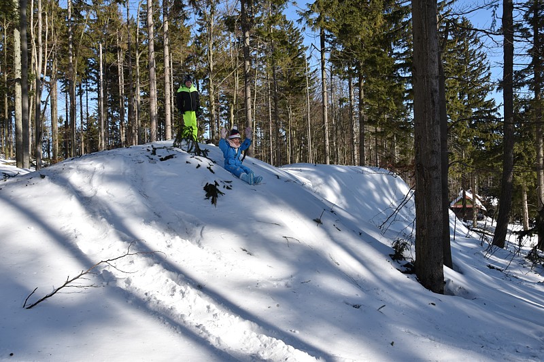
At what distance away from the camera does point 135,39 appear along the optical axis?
23469mm

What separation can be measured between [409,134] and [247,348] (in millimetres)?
21583

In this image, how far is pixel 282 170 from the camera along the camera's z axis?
11.6 meters

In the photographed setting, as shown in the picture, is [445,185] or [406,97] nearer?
[445,185]

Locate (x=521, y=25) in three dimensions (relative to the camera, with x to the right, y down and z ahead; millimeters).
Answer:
(7999, -4998, 9555)

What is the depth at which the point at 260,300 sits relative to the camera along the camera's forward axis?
328 centimetres

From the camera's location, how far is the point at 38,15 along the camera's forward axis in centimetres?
1770

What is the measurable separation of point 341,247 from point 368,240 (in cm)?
105

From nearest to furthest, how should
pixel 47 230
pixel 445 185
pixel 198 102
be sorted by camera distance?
pixel 47 230
pixel 445 185
pixel 198 102

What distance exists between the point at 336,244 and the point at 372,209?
7.75 meters

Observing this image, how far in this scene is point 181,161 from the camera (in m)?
5.81

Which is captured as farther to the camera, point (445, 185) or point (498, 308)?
point (445, 185)

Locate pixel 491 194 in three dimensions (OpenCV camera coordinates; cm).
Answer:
(749, 46, 1013)

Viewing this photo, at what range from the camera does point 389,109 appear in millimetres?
20312

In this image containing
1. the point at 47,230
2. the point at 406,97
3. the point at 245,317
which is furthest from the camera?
the point at 406,97

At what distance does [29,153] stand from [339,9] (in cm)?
1750

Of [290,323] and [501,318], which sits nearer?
[290,323]

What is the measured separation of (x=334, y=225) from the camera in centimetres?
570

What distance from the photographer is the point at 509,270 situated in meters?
8.61

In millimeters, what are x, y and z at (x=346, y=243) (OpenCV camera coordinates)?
(1321, 1110, 5281)

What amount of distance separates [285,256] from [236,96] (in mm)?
22323

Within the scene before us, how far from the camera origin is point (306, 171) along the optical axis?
42.1 ft

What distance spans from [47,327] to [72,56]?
25179mm
